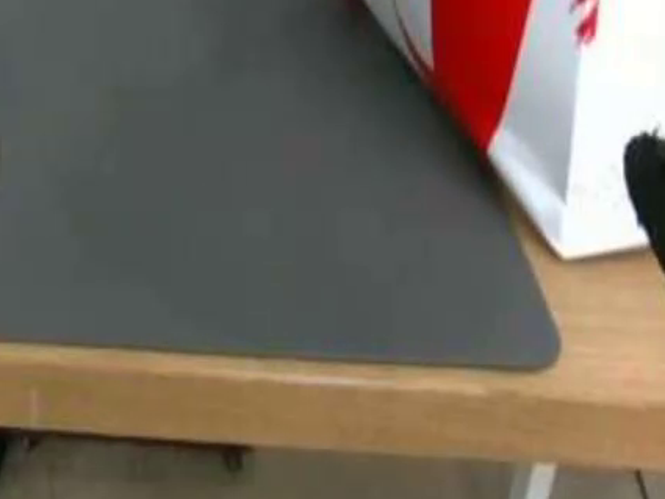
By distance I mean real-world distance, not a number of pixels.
- From point 393,435, how far is point 546,346? A rough figure will do. Spell it out.
- two inches
- Looking at this photo, what's the depth of point 590,22? A rough figure will do. Spell it out.
- eleven inches
- In three-dimensional space, how far apart are point 409,434 and point 590,22? A rough figure will do. Spell it out.
- five inches
- So how far away from us is point 232,360 in this picture? A rough figure will do. Spell it out.
- ten inches
- Depth to point 393,435, please. A rough figure will do. Spell it out.
- eleven inches
- does point 263,155 sit further than 30 inches away from the lens
- no
